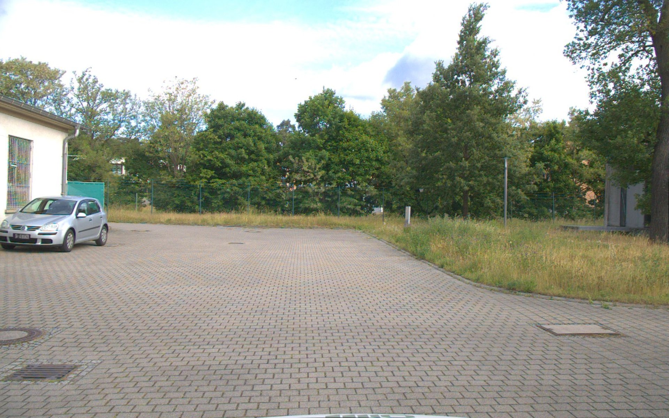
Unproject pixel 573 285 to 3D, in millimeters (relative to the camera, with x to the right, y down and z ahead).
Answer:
(3922, 1278, 9436)

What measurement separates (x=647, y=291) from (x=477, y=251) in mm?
4042

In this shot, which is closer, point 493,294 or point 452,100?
point 493,294

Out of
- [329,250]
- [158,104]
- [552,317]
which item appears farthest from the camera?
[158,104]

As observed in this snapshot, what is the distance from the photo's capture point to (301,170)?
164ft

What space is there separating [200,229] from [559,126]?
3561 centimetres

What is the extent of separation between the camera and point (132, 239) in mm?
20328

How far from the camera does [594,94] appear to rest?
20717 mm

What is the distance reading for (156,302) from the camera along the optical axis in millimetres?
8615

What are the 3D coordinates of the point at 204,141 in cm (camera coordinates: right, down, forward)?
(-1168, -528, 4847)

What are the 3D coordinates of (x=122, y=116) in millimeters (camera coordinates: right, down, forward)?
(-19515, -7661, 50548)

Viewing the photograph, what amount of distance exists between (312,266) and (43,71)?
4311 centimetres

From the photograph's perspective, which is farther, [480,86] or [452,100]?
[452,100]

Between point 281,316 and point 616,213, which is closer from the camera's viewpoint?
point 281,316

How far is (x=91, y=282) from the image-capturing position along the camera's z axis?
33.3ft

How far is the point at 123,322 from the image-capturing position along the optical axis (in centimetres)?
731

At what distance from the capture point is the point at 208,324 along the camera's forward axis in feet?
23.9

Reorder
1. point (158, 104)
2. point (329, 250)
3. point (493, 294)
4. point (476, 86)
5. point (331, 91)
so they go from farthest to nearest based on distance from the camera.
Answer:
point (331, 91)
point (158, 104)
point (476, 86)
point (329, 250)
point (493, 294)

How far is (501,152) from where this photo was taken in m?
33.0

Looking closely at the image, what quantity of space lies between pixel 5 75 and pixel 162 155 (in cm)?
1413

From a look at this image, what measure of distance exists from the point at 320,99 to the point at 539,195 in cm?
2141

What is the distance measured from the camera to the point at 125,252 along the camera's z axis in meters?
15.4

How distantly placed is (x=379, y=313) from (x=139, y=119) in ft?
163
